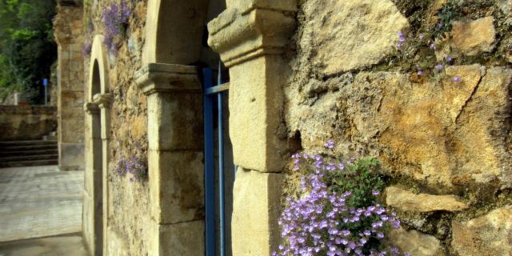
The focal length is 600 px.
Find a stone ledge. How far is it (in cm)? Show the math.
Position in the image: (251, 31)
Edge pixels: (209, 44), (294, 18)
Size in pixels = sqrt((294 - 209)^2 + (44 - 18)^2) = 89 px
Actual size ≈ 31.4 cm
Distance = focal length * actual size / size in pixels = 600 * 31.4 / 89 = 211.7 cm
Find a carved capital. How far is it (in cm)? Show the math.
Position in the image: (167, 78)
Edge pixels: (135, 78), (198, 78)
Size in pixels = 198 - 135 = 63 px
Actual size ≈ 35.5 cm
Distance = focal length * actual size / size in pixels = 600 * 35.5 / 63 = 338.1 cm
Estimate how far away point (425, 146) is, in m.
1.662
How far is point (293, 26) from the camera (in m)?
2.114
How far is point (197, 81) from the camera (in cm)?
344.5
